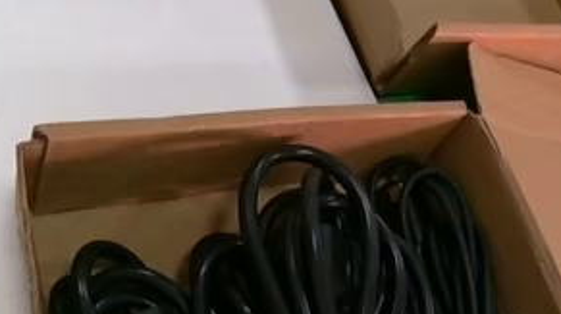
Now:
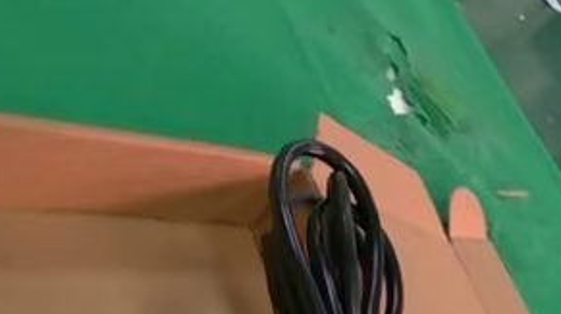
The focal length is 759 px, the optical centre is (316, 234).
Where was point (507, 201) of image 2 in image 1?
out of view
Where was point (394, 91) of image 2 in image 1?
out of view
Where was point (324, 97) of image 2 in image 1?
out of view
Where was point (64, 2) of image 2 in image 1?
out of view
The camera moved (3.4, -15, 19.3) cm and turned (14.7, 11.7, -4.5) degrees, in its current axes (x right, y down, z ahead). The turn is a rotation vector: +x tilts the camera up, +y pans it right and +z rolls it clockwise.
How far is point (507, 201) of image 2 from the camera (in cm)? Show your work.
Match in image 1: out of view, so can't triangulate
Depth ~ 61.9 cm
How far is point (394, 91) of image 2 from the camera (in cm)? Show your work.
Match in image 1: out of view, so can't triangulate
Depth ~ 61.2 cm
